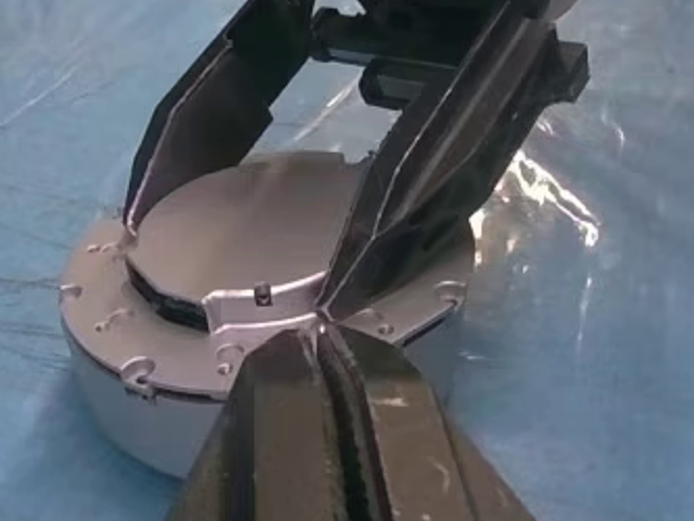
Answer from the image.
Find the distance between the housing at (138, 399) and the camera. Report lengths in centimeters. No need to be exact.
Approximately 16 cm
camera to the spot at pixel (519, 171) distance pls
Report lengths in centimeters. No need to be exact.
Approximately 29 cm
How far away does the lid at (244, 221) sit from the point where this was shot? Report lengths in centimeters. No need to be exact.
Approximately 18 cm
Give the 3D distance separating the lid at (244, 221) and the housing at (138, 399). Report lengths in centimeters. No need to be exact.
Approximately 5 cm
distance camera the spot at pixel (661, 226)
Report lengths in centimeters. No need to be exact.
Approximately 27 cm
